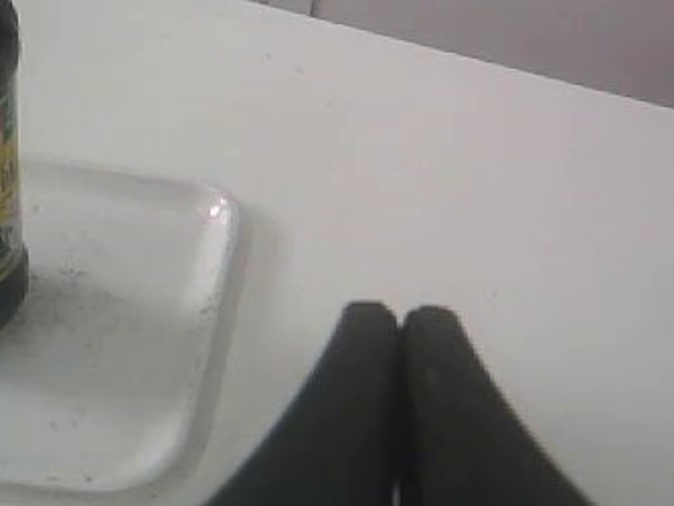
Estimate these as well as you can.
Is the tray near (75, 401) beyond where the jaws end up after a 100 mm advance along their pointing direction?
yes
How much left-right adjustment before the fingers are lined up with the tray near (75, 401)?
Roughly 13.9 cm left for the tray near (75, 401).
